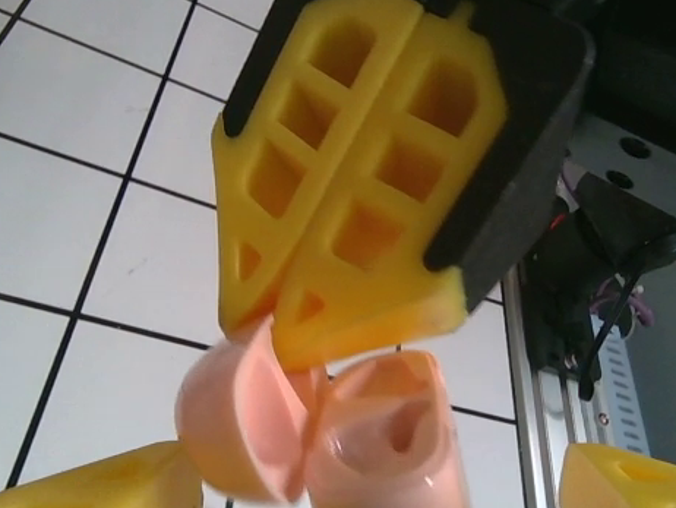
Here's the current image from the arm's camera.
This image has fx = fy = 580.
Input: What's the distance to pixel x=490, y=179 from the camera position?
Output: 0.082 meters
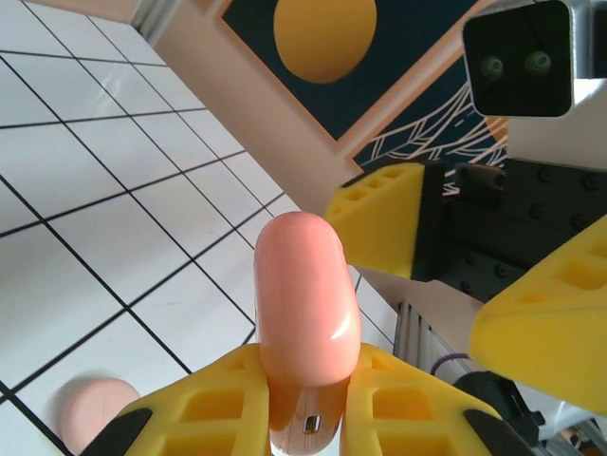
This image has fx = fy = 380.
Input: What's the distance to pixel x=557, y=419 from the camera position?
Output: 0.361 meters
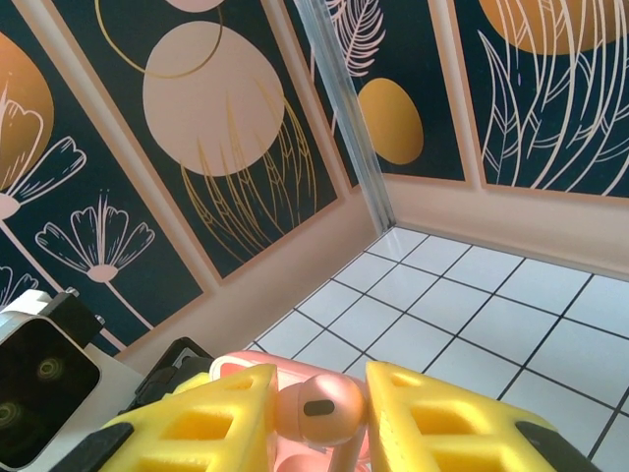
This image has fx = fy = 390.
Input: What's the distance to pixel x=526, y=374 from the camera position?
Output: 0.479 meters
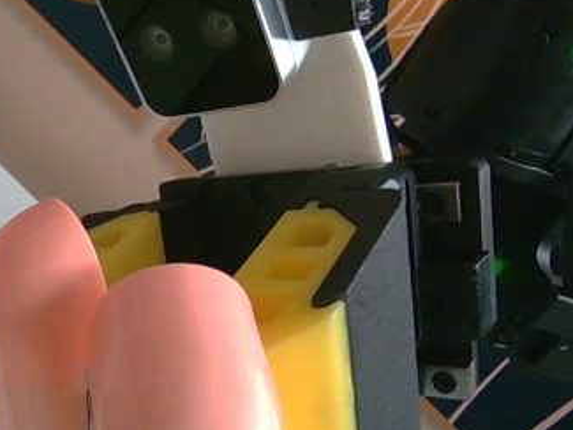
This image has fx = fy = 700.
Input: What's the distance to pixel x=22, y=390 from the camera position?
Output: 0.093 meters
